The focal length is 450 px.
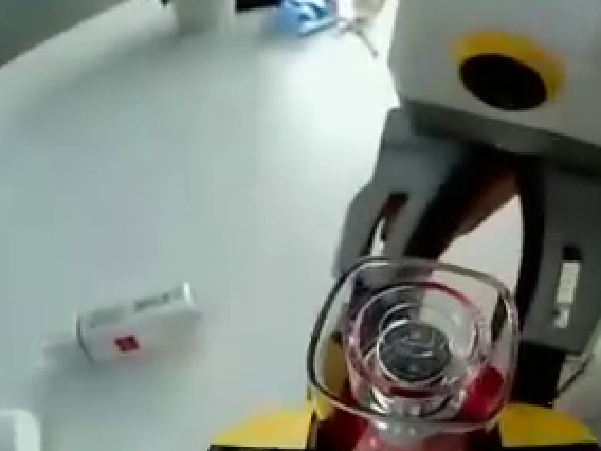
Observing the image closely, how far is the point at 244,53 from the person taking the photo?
2.317 ft

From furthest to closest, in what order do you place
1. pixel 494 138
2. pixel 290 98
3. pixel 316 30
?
pixel 316 30 → pixel 290 98 → pixel 494 138

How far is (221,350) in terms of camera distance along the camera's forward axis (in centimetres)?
27.8

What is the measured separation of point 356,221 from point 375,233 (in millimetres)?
11

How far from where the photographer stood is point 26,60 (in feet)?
2.997

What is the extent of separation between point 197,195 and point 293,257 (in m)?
0.124

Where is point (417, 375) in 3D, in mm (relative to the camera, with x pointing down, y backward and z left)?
(31, -87, -23)

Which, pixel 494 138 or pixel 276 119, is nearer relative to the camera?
pixel 494 138

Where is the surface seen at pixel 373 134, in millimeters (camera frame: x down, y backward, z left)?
(-97, -466, -76)

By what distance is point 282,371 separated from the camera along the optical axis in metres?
0.262

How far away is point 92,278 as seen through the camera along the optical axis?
1.103 feet

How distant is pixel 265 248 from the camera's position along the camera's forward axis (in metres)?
0.347

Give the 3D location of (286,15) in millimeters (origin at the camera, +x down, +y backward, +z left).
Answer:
(-383, -766, 38)

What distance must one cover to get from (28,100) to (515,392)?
2.750 feet

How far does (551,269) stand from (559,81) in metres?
0.060

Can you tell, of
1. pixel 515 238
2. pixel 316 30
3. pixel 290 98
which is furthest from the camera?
pixel 316 30

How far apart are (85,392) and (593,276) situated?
0.288 m

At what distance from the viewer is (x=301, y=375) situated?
258 millimetres

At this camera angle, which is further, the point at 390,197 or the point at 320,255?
the point at 320,255

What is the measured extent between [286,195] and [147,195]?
13.8 centimetres

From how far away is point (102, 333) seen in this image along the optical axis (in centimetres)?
26.2

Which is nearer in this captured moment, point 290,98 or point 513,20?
point 513,20

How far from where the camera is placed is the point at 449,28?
0.306ft
